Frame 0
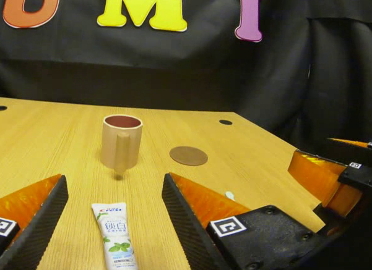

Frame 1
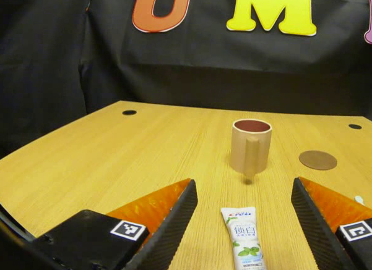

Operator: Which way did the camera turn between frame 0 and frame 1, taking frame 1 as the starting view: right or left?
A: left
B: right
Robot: B
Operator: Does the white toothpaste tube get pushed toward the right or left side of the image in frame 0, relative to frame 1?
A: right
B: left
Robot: B
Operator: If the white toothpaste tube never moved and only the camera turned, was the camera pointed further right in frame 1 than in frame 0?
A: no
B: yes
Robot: A
